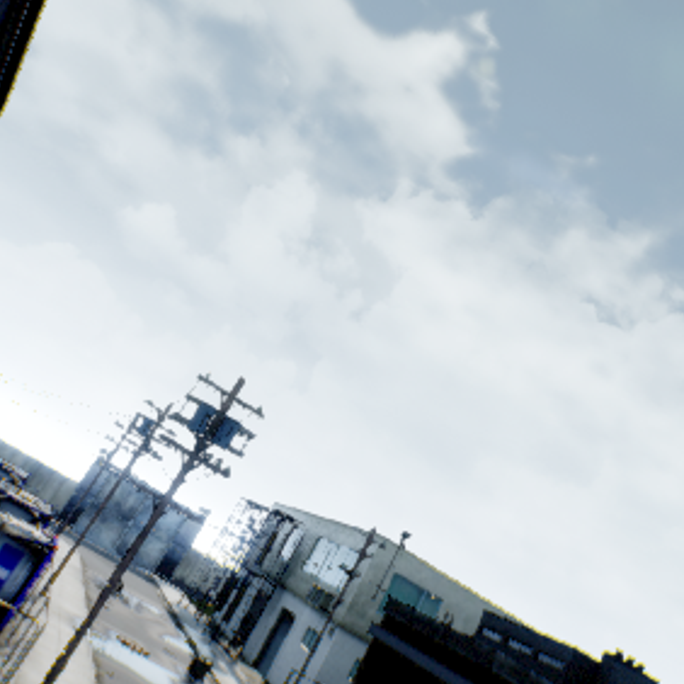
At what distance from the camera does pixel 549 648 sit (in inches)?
1206

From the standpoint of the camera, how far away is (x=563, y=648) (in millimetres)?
29881

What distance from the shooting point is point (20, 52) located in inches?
665

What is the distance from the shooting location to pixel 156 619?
53.0m

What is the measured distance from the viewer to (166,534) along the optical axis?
77.4 metres

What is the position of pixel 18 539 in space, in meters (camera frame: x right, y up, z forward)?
(-10.89, -6.42, 29.53)

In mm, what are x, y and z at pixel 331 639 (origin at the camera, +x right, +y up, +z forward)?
(-172, -15796, 46036)

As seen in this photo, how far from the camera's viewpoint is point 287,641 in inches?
2030

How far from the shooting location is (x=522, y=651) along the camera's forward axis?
32244 mm

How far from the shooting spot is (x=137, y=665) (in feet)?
122

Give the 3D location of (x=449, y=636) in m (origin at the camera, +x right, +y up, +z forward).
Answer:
(4.28, -10.62, 30.60)

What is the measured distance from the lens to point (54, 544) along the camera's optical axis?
29949 mm
